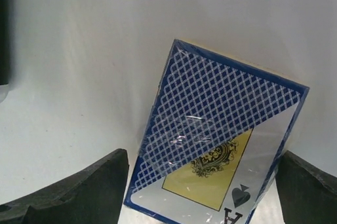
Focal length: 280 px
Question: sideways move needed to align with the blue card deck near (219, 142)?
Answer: right by 9 millimeters

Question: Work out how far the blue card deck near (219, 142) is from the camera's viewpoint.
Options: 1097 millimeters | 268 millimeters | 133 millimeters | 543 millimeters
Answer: 133 millimeters

